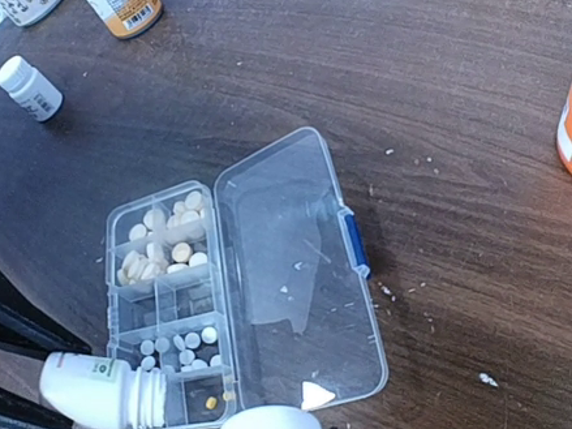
Query: How much distance separates the camera from the spot at pixel column 493, row 364 in millimetres? Digits only.
Result: 168
Query: What's the length of the vector from the spot at pixel column 343, row 94 to the spot at pixel column 188, row 193 in millimetres? Digits only.
Result: 108
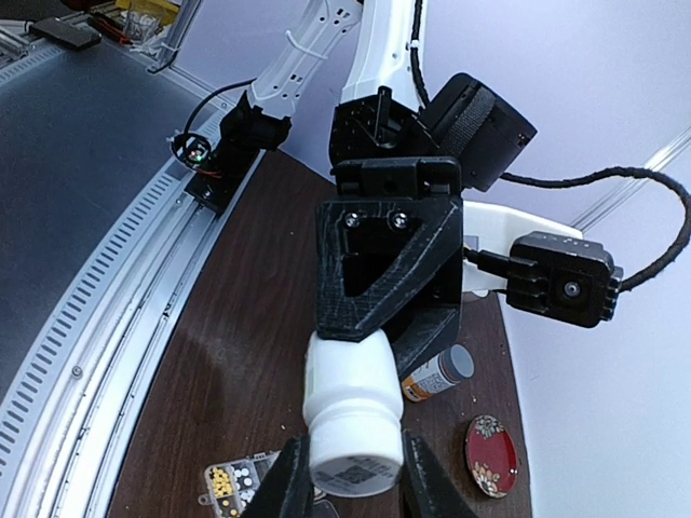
Query: How much distance separates the camera from the spot at pixel column 433, row 179 in millimetres? Digits only.
Result: 167
Query: What's the length of the vector from the spot at pixel column 455, row 296 to the spot at pixel column 90, row 25 in millimetres? Digits only.
Result: 892
